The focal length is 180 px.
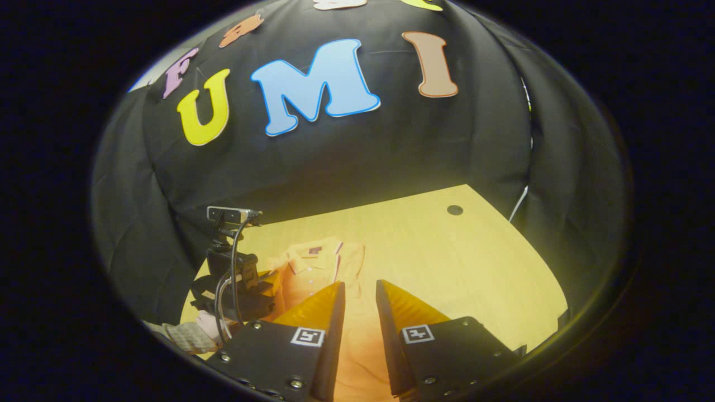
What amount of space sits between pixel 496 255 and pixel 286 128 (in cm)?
71.7

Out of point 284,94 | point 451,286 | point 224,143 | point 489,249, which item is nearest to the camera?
point 451,286

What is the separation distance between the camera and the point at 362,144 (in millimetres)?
534

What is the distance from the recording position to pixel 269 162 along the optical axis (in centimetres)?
53.5

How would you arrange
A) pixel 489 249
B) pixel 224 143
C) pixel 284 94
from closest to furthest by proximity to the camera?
pixel 489 249
pixel 284 94
pixel 224 143

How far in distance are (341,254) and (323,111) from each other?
474 millimetres

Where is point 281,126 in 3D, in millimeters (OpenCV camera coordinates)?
(-240, -280, 468)

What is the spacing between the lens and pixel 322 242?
53.9cm

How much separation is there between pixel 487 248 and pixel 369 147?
0.486m

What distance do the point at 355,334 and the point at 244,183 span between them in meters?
0.639

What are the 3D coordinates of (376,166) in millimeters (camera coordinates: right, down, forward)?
(60, -150, 586)

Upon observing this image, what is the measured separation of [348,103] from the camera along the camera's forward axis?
1.458ft

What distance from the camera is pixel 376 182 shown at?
626 mm

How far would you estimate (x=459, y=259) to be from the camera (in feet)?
1.201

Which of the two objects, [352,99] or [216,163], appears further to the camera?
[216,163]

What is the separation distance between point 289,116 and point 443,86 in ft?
1.672

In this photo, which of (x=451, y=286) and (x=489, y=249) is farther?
(x=489, y=249)

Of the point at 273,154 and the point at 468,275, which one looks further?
the point at 273,154

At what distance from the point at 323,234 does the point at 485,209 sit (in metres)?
0.566

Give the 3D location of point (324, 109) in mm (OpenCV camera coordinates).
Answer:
(-101, -323, 452)

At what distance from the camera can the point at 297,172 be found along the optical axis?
0.568 m

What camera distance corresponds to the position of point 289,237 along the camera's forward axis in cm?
59.2

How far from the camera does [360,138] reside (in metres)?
0.522
